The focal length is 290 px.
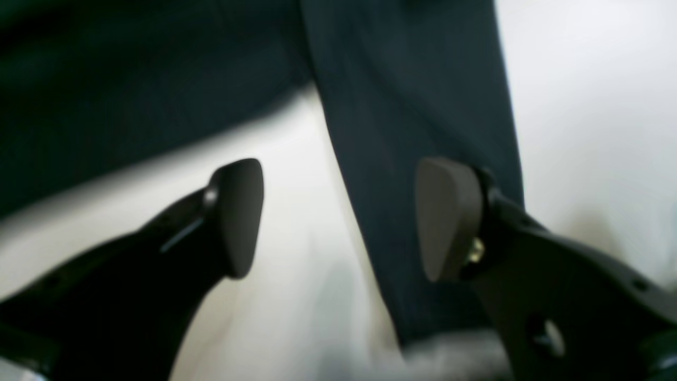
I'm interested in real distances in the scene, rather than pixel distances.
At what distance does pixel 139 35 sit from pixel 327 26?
119 mm

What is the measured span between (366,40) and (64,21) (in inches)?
7.41

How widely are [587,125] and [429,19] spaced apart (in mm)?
131

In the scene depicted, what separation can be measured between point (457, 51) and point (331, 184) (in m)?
0.12

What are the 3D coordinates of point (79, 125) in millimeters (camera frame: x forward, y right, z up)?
(180, -168, 43)

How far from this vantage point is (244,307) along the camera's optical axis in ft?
0.60

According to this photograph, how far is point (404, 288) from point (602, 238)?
0.14 m

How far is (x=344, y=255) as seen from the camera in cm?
18.5

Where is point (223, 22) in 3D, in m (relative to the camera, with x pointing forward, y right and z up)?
(0.183, -0.077, 0.109)

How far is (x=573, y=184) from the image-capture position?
0.20 m

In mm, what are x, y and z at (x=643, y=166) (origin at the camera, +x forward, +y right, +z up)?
(200, 212, 19)

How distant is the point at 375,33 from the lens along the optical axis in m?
0.19

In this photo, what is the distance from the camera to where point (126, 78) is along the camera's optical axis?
0.589 ft

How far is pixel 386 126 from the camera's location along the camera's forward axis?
18.9 cm

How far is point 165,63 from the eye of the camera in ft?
0.59

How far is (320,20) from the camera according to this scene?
0.598 feet

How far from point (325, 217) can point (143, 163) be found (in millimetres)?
121

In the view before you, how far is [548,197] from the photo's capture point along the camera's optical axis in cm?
19.7
